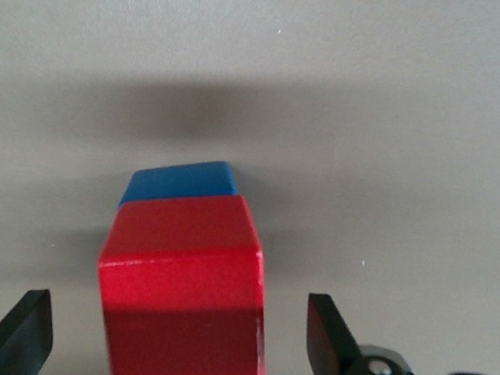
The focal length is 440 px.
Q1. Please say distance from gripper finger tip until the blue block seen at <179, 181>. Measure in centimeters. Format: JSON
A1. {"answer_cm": 5.5}

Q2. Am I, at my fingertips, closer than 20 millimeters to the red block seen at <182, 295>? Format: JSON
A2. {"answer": false}

